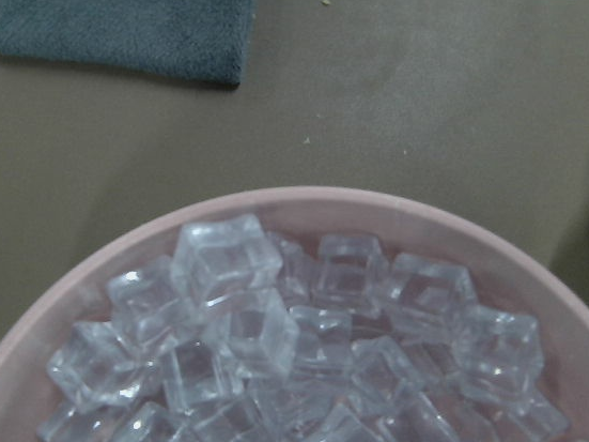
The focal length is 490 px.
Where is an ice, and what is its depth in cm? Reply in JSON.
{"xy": [93, 369], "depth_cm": 15.6}
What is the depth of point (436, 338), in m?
0.167
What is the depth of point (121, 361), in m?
0.158
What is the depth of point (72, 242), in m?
0.228
